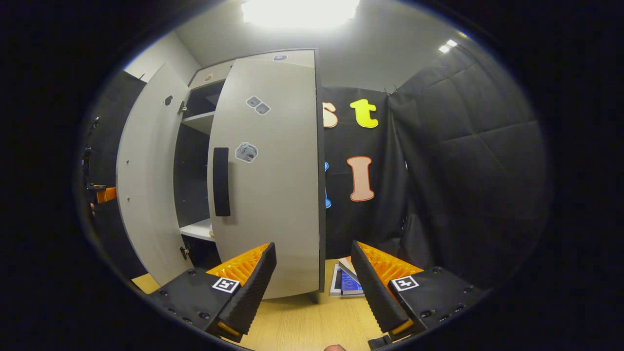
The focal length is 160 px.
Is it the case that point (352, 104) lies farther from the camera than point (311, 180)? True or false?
True.

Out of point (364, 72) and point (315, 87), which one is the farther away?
Point (364, 72).

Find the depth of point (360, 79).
98.8 centimeters.

